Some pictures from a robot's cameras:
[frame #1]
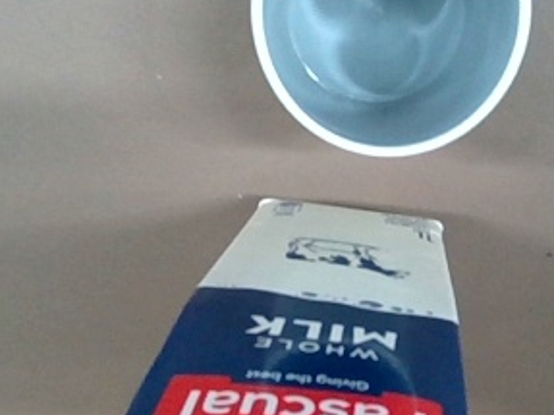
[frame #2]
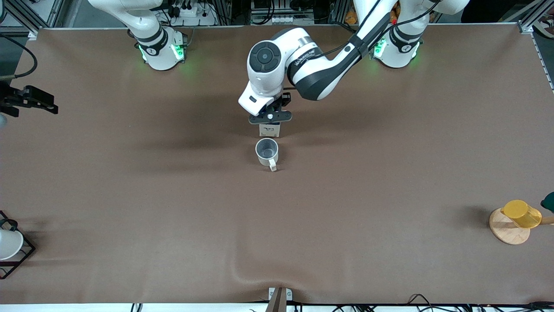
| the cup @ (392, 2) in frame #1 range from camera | 30.5 centimeters |
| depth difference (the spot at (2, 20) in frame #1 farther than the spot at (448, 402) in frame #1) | 17.9 centimeters |
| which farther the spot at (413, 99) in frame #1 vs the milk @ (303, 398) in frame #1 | the spot at (413, 99) in frame #1 |
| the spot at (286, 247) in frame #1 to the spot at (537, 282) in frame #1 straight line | 15.8 centimeters |
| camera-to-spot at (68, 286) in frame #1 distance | 35.4 centimeters |
